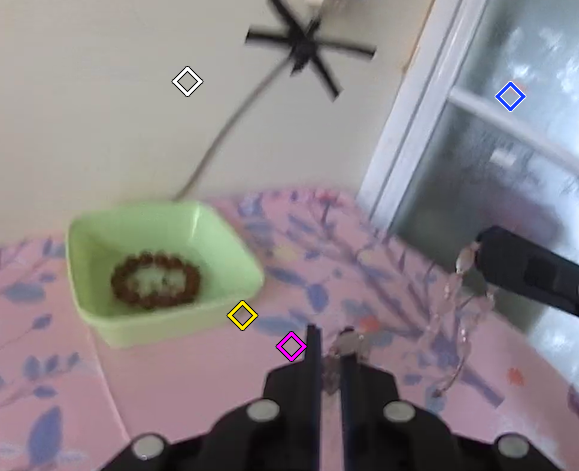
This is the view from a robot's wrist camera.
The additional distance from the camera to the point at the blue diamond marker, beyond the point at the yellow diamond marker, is 125 mm.
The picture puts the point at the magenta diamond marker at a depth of 347 mm.
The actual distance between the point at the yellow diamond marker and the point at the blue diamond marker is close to 522 mm.
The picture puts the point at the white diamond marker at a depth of 383 mm.
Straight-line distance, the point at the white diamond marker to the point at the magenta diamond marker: 307 mm.
